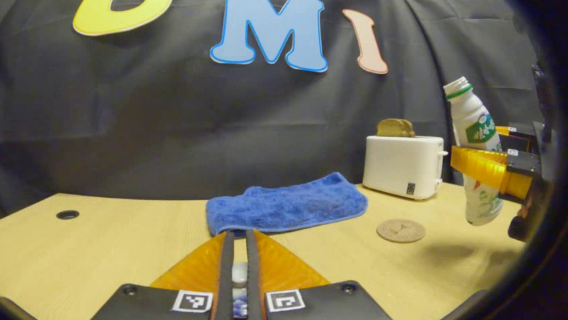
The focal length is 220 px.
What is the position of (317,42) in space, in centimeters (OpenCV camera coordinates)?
(12.3, -39.5, 54.8)

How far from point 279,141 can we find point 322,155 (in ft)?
0.464

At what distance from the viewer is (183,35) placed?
15.13 inches

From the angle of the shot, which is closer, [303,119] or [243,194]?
[243,194]

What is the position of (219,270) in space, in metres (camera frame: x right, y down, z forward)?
(-0.027, 0.063, 0.087)

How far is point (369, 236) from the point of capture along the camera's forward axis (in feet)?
1.107

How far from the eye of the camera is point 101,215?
312 mm

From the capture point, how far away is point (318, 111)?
23.04 inches

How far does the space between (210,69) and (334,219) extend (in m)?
0.473

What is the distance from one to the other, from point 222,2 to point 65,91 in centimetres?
50.1

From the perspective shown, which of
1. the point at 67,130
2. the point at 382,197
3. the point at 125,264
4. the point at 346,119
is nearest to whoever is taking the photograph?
the point at 125,264

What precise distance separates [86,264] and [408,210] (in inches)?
24.75

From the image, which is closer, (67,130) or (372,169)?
(67,130)

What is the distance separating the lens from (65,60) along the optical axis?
0.794ft

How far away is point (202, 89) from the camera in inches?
17.37

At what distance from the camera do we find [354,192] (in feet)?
1.610

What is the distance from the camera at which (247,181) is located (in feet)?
1.766

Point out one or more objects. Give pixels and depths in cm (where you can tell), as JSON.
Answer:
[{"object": "toaster", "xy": [402, 166], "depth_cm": 50.3}, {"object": "bottle", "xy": [480, 131]}, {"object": "blue cloth", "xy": [286, 206], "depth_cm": 42.7}, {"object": "table", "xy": [89, 256], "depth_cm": 17.9}, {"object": "round coaster", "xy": [401, 230], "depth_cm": 33.9}, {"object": "small pale knob", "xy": [239, 274], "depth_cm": 8.9}]
